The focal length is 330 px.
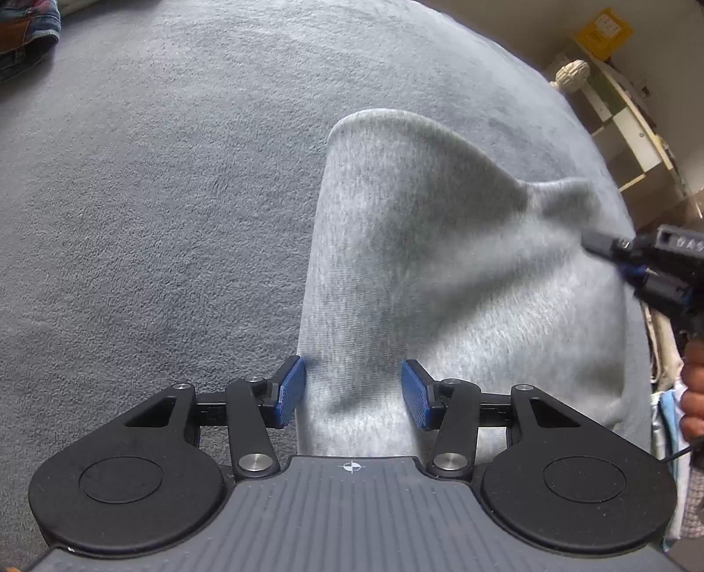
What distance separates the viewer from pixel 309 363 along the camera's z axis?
146 millimetres

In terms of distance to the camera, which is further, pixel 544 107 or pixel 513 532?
pixel 544 107

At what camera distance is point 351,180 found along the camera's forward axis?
0.524ft

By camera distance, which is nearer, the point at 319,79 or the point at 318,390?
the point at 318,390

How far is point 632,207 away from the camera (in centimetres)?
98.0

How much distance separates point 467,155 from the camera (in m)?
0.174

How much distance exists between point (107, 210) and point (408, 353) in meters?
0.191

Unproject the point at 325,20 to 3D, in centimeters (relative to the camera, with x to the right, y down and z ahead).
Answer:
(-3.5, -34.6, 30.5)

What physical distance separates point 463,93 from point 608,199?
0.394 meters

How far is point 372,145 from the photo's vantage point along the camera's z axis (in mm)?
159

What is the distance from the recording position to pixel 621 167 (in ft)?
2.962

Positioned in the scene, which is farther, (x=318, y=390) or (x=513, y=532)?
(x=318, y=390)

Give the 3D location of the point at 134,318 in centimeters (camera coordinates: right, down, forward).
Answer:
(-11.7, 1.1, 15.0)

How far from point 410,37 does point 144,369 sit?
0.510 m

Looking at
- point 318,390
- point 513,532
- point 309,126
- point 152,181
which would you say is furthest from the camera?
point 309,126

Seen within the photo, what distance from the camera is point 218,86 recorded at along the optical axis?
210 millimetres

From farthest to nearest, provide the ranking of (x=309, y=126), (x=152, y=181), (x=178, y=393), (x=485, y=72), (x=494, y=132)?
(x=485, y=72)
(x=494, y=132)
(x=309, y=126)
(x=152, y=181)
(x=178, y=393)

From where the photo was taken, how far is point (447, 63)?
1.232 ft

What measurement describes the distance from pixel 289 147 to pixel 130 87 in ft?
0.492

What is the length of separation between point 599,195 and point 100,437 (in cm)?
69.4

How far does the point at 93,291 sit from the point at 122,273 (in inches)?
0.82

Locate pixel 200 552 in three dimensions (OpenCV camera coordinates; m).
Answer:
(-0.025, 0.041, 0.037)

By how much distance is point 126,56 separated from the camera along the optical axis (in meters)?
0.184
